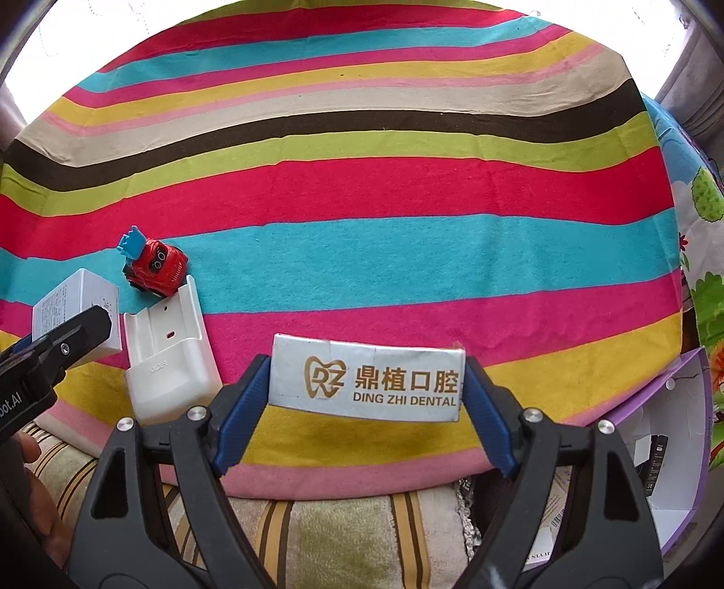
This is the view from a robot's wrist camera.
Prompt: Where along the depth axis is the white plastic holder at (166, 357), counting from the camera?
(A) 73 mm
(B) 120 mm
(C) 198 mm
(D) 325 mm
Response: B

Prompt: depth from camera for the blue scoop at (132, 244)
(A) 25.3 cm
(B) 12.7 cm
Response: B

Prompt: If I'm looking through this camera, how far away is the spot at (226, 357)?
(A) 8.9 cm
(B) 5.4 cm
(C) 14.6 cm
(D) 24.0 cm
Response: C

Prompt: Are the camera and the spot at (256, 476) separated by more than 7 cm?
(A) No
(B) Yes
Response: B

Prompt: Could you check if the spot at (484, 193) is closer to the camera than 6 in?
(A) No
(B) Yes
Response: A

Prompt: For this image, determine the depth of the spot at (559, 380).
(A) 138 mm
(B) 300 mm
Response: A

